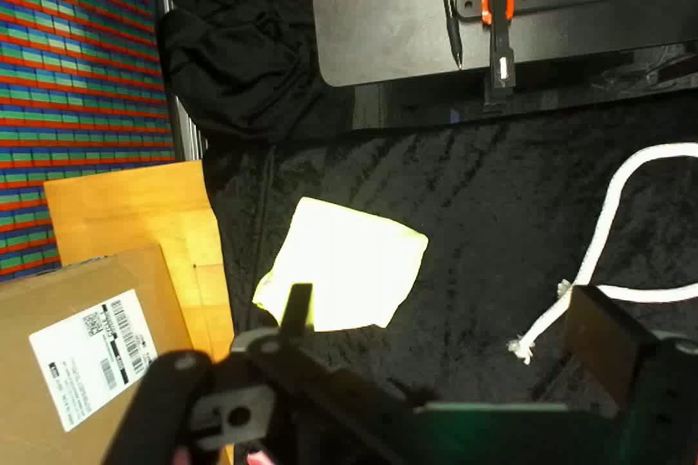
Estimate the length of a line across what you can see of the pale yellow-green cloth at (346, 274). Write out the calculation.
Actual size ≈ 17.0 cm
Endpoints: (279, 252), (407, 295)
Apparent size = sqrt((407 - 279)^2 + (295 - 252)^2) = 135 px
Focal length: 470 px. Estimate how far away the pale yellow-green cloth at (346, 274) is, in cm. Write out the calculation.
Depth = focal length * actual size / apparent size = 470 * 17.0 / 135 = 59.2 cm
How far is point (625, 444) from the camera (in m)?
0.075
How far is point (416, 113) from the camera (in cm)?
135.4
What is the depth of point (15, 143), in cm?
92.6
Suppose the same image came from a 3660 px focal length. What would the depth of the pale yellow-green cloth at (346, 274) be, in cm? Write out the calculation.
Depth = focal length * actual size / apparent size = 3660 * 17.0 / 135 = 460.9 cm
